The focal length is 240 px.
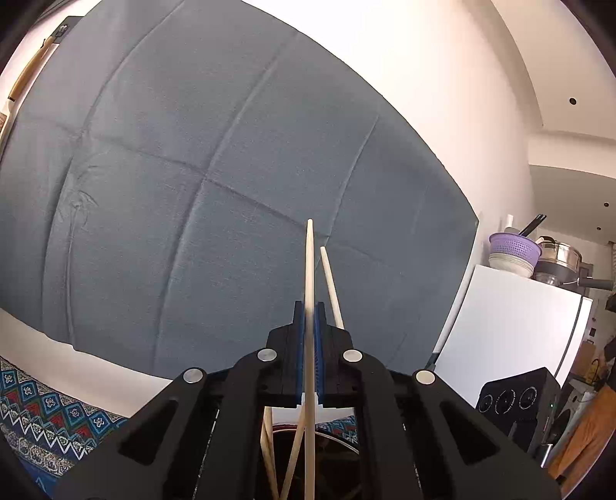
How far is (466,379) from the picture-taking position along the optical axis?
0.602 metres

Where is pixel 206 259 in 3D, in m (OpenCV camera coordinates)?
(-0.132, 0.010, 0.291)

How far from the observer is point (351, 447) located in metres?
0.134

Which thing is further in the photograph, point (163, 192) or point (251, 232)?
point (251, 232)

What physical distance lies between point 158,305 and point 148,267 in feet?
0.177

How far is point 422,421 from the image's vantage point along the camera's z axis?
4.8cm

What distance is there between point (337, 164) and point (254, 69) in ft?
0.667

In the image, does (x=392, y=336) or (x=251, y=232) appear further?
(x=392, y=336)

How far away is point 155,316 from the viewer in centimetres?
26.9

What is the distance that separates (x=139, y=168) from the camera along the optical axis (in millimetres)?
226

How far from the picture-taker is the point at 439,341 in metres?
0.708

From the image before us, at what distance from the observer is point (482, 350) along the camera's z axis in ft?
1.963

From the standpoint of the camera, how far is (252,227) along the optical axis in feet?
1.034

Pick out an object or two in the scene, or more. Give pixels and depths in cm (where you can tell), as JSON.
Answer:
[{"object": "dark round utensil cup", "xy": [331, 442], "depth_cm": 13.9}, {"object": "purple colander", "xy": [514, 248]}, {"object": "grey cloth", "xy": [193, 192], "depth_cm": 26.7}, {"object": "pale wooden chopstick", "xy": [309, 269]}, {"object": "black speaker", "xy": [516, 396]}, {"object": "white fridge", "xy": [512, 335]}]

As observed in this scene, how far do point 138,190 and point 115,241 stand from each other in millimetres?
72

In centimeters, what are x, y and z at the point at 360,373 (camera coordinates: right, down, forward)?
(1.8, 4.0, 6.9)

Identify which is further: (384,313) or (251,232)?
(384,313)

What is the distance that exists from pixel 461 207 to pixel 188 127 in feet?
2.350
